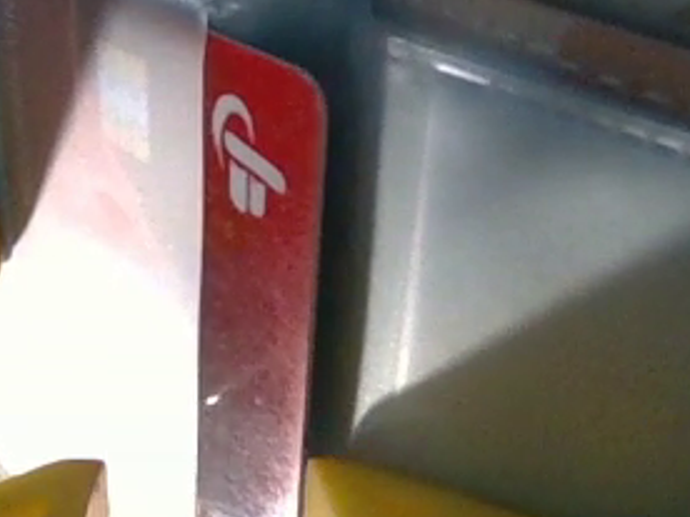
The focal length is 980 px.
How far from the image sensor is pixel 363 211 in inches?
3.35

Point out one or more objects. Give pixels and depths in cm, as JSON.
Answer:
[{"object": "glossy red credit card", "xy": [251, 260], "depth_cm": 9.3}]

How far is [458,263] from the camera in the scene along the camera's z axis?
0.080 metres

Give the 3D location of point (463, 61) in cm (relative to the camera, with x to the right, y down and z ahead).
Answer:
(0.9, -1.5, 7.3)

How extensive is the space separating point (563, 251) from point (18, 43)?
0.072 meters

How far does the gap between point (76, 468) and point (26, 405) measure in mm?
67

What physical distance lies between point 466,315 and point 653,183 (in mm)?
21

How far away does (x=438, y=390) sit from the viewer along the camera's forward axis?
0.088 meters

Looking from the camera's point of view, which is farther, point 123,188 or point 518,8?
point 123,188

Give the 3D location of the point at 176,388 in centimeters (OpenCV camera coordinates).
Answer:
(-1.9, 1.5, 11.2)

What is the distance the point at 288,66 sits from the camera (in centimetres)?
8.0

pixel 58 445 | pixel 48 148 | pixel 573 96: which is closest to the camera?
pixel 573 96

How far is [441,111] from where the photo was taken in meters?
0.076

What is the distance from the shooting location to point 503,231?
76mm

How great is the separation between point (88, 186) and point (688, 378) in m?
0.068

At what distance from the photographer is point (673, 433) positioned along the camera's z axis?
7.4 centimetres

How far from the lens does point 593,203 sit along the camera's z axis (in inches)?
2.78

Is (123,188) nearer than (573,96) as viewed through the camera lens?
No
